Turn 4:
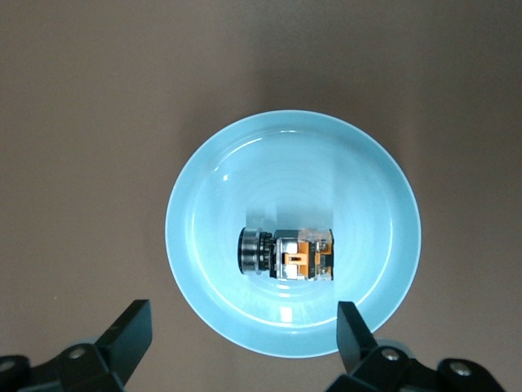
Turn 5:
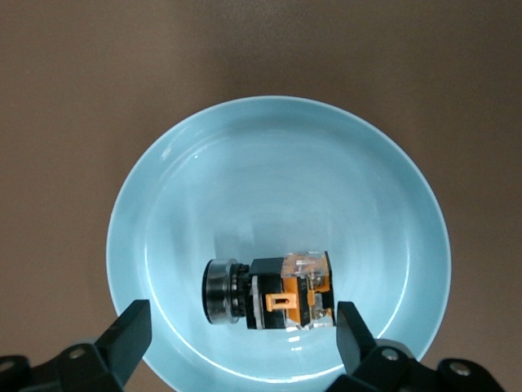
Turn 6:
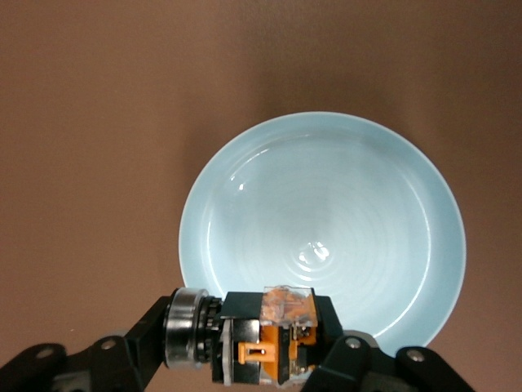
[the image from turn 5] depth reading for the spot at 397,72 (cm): 16.9
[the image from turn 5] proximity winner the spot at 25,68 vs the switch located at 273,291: switch located at 273,291
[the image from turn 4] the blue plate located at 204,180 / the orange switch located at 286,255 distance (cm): 8.3
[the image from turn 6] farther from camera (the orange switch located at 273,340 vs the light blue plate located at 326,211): light blue plate
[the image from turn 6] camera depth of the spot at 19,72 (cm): 24.4
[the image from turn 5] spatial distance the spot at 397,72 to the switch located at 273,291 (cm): 13.2
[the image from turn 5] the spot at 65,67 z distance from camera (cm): 18.6
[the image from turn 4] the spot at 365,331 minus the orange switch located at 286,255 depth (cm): -9.3
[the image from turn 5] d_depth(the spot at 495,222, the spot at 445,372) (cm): 8.0
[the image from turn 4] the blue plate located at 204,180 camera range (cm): 23.9
